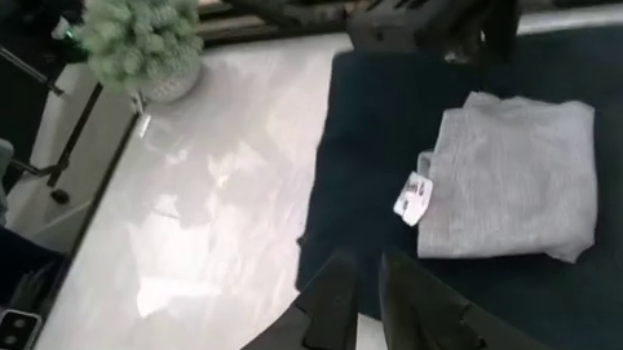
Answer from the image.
Q1. Distance from camera to the point at (613, 140): does it exceed 20 cm?
A1. yes

Q2. Give the depth of the point at (88, 111) relative to the camera. I need it in centimetres.
A2. 220.0 cm

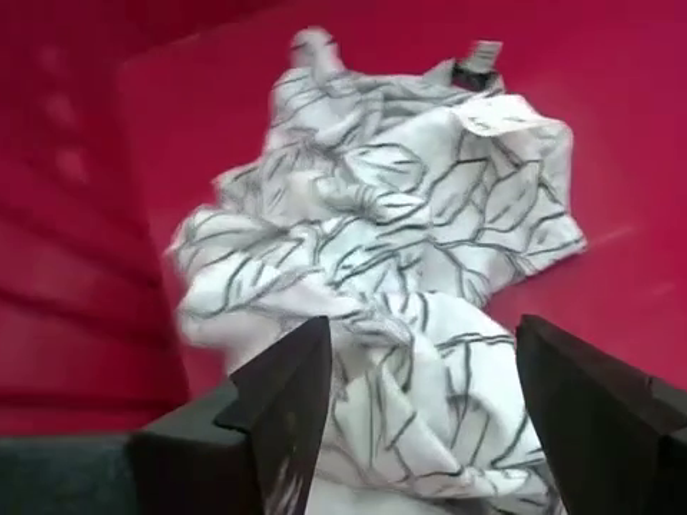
Q3. Distance from camera to the point at (598, 249): does it exceed 40 cm?
A3. no

Q4. Give the depth of the point at (385, 208) relative to the camera. I need it in centimetres.
A4. 18.0 cm

